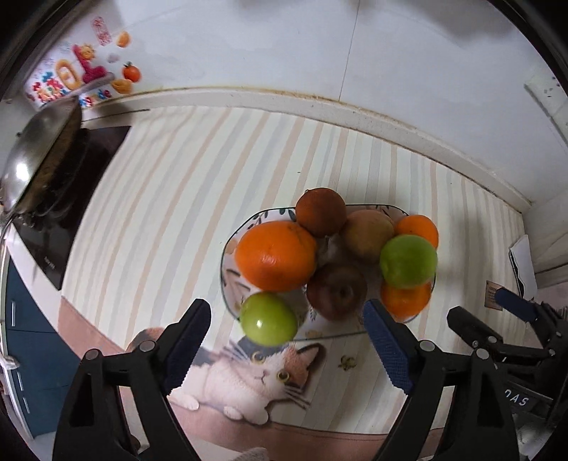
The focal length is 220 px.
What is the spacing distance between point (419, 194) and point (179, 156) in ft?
1.35

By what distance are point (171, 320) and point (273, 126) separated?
347mm

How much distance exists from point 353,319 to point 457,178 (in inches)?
13.66

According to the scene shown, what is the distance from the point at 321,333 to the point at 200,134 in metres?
0.37

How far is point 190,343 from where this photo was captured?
0.260 feet

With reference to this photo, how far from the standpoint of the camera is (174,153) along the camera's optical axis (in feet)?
1.08

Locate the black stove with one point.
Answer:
[71, 212]

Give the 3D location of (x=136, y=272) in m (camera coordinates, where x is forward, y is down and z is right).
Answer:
(0.269, 0.048, -0.225)

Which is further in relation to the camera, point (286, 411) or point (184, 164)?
point (184, 164)

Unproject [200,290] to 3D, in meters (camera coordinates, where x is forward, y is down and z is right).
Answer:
(0.264, 0.066, -0.112)

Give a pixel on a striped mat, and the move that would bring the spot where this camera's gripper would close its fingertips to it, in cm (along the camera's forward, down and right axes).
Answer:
(184, 184), offset (17.9, -12.4, -16.0)

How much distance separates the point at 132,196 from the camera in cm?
30.5

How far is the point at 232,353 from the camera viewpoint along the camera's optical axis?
0.24 metres

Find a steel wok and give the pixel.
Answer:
(38, 159)

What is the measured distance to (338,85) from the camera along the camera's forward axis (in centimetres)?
27.5

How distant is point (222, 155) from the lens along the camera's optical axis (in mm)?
324

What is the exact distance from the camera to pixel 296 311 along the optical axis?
0.818ft

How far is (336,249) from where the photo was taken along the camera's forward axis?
0.827 ft

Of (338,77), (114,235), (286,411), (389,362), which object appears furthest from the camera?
(114,235)
